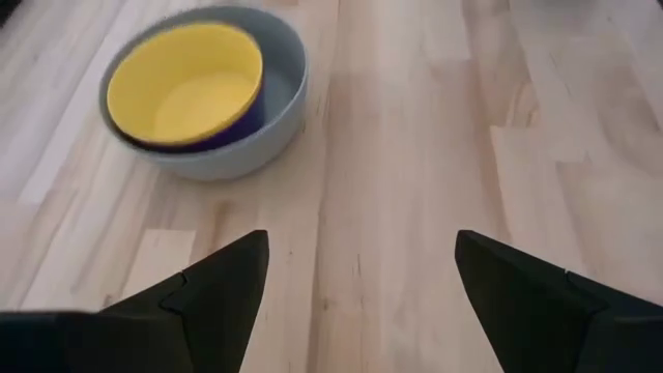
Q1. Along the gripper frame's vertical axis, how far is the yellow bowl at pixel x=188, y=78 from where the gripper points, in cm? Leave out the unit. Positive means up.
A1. +4.7

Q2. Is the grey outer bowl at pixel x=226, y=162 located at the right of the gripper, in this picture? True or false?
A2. False

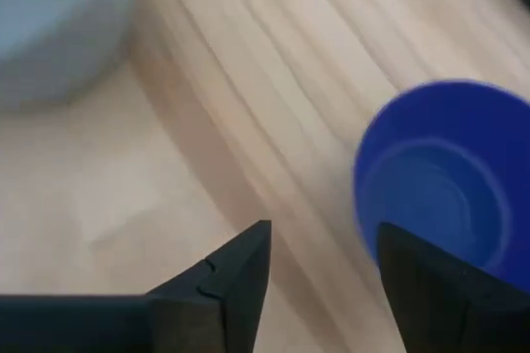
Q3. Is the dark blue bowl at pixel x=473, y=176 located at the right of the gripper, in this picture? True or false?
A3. True

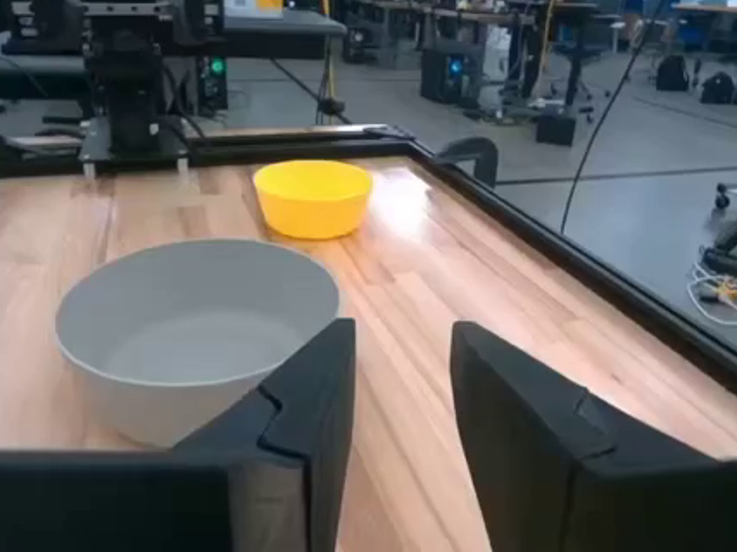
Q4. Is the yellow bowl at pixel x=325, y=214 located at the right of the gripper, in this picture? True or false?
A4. False

